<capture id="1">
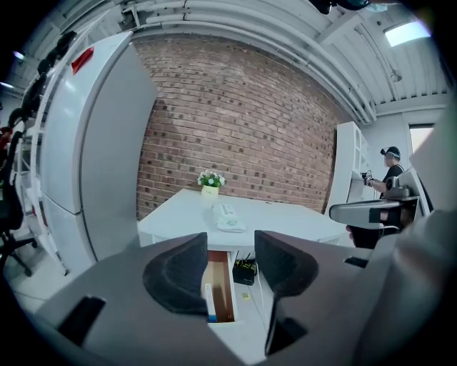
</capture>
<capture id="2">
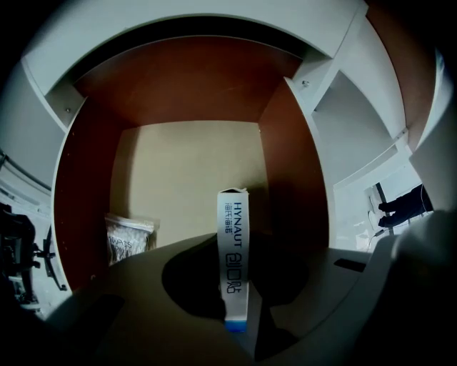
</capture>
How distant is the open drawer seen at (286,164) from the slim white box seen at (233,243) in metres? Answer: About 0.105 metres.
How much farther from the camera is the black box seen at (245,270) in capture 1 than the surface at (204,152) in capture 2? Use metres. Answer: 0.739 metres.
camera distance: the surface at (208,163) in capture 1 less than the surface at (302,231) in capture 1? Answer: No.
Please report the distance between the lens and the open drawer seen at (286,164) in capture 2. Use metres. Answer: About 0.121 metres.
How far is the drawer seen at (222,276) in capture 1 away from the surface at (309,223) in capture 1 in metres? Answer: About 0.571 metres.
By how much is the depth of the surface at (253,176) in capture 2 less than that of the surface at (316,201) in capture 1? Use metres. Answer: 1.014 metres.
